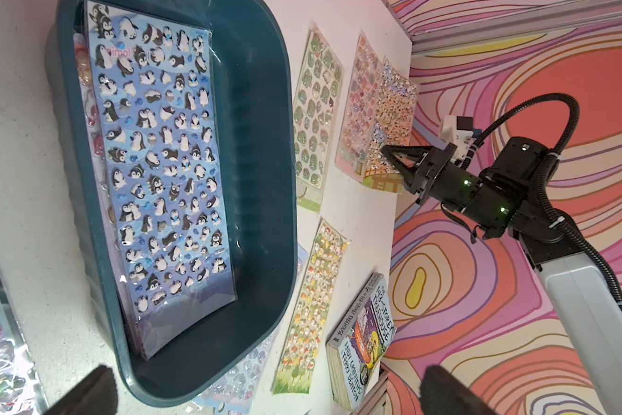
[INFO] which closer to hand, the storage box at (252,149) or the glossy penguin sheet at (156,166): glossy penguin sheet
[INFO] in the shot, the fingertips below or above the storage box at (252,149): below
